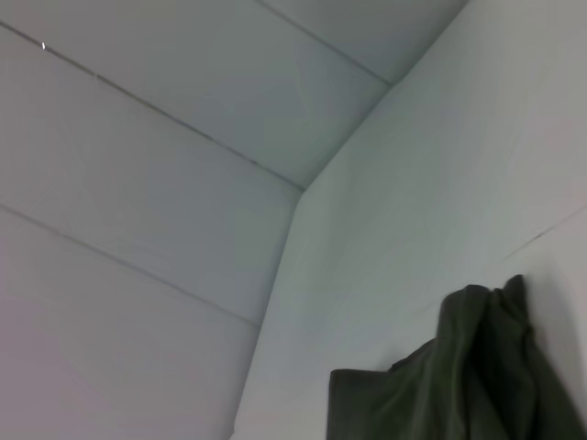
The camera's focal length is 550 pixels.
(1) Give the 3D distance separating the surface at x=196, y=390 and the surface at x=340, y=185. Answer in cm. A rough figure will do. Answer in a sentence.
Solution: The direct distance between the surface at x=196, y=390 and the surface at x=340, y=185 works out to 47 cm.
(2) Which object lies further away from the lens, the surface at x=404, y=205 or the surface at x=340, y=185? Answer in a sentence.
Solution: Of the two, the surface at x=404, y=205 and the surface at x=340, y=185, the farther is the surface at x=340, y=185.
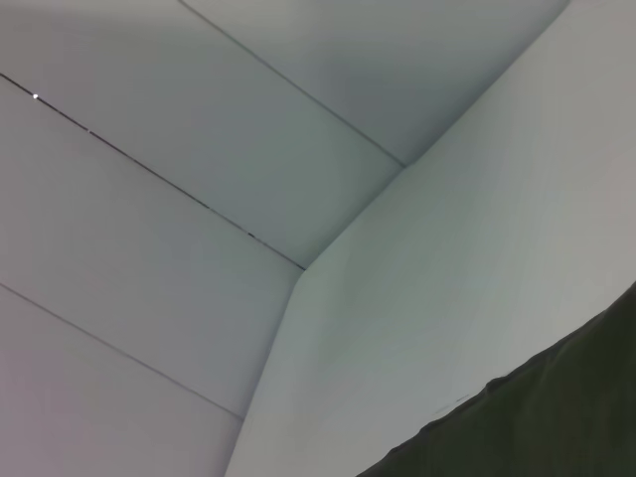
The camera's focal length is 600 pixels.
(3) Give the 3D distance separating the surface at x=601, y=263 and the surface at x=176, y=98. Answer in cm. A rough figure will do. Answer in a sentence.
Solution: The direct distance between the surface at x=601, y=263 and the surface at x=176, y=98 works out to 86 cm.
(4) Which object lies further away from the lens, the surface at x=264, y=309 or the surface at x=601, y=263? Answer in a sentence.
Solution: Of the two, the surface at x=264, y=309 and the surface at x=601, y=263, the farther is the surface at x=264, y=309.
